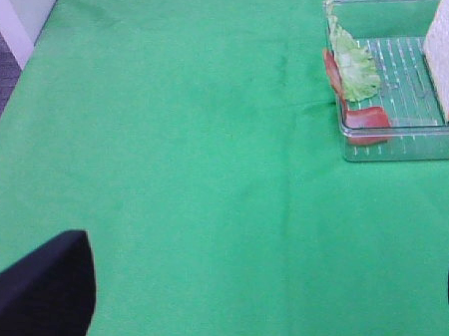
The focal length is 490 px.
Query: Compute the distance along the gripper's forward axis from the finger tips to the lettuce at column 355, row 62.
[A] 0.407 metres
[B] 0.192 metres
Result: A
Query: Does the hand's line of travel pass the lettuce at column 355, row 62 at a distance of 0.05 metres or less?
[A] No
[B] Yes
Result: A
